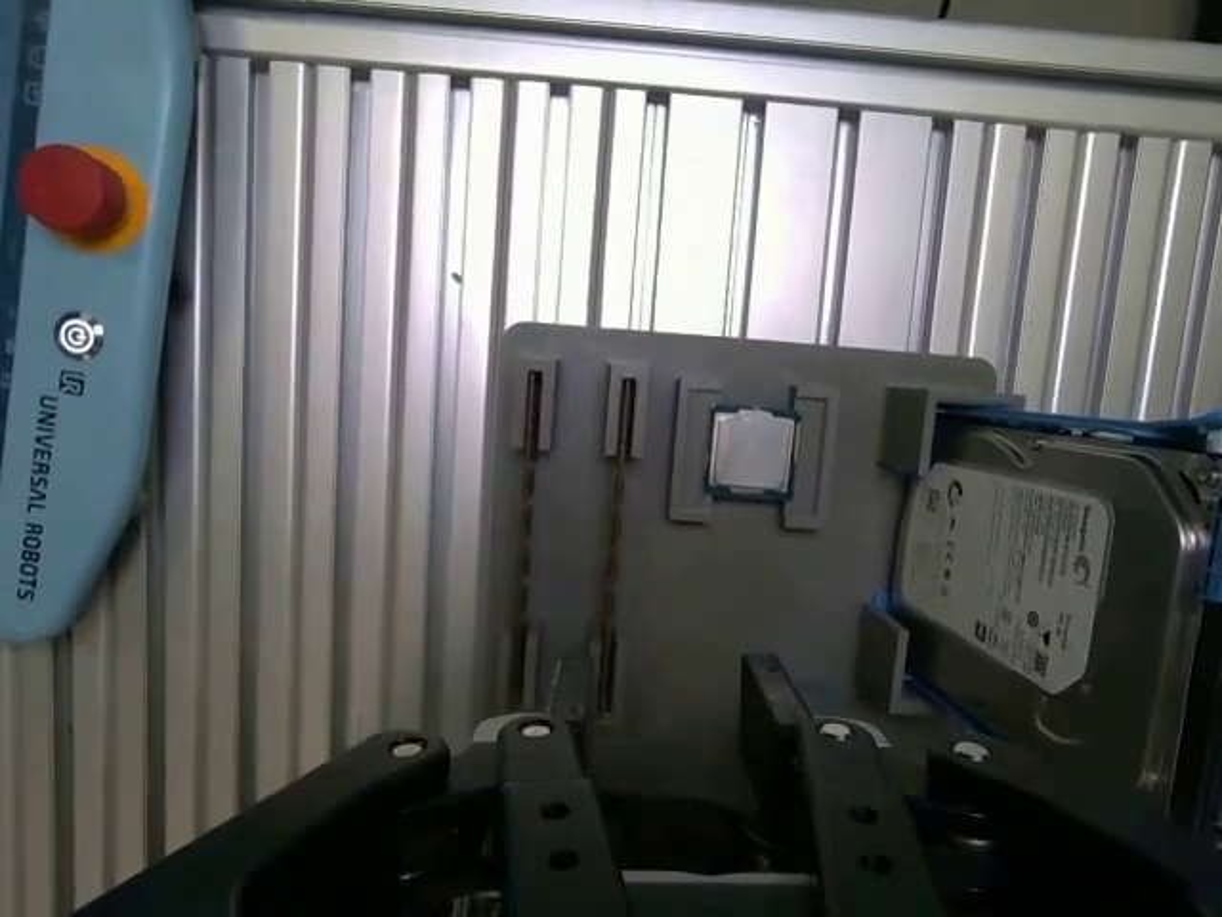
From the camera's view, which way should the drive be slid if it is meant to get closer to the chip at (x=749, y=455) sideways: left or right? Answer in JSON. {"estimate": "left"}
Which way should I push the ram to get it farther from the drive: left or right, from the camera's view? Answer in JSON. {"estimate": "left"}
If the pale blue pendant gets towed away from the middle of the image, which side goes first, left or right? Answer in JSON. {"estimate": "left"}
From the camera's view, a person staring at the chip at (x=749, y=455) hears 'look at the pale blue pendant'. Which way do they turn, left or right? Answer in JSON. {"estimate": "left"}
